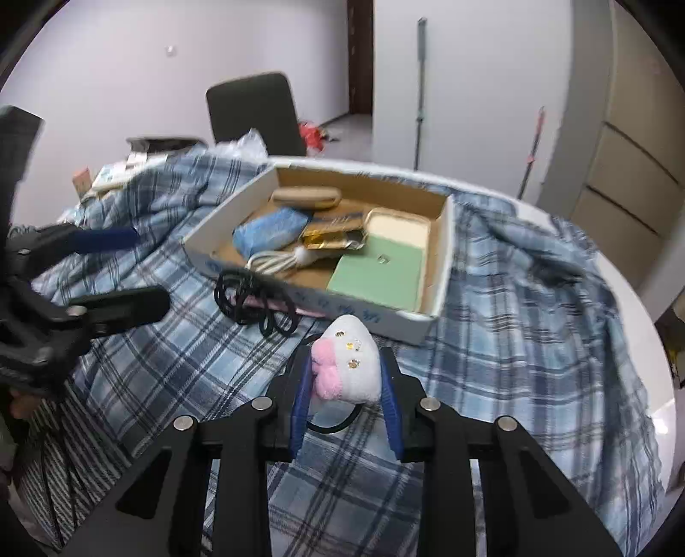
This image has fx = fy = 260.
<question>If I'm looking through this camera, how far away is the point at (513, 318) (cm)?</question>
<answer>20 cm, roughly.</answer>
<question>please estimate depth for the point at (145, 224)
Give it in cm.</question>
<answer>Depth: 28 cm.</answer>
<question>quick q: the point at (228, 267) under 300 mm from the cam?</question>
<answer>yes</answer>
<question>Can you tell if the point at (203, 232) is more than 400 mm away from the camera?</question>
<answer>no</answer>
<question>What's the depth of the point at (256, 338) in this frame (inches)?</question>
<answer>Estimated at 8 in.</answer>
